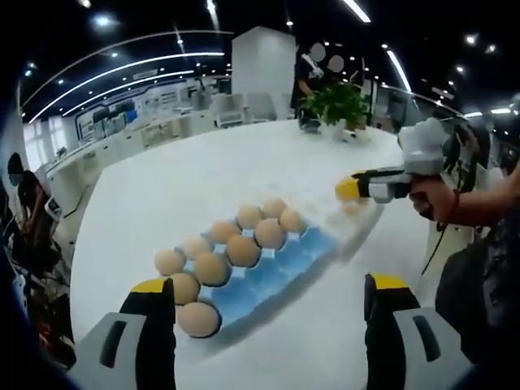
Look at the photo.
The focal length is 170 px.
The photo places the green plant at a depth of 721 mm.
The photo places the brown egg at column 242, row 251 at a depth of 213 mm.
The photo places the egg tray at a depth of 187 mm.
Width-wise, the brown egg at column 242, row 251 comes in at 43 mm.
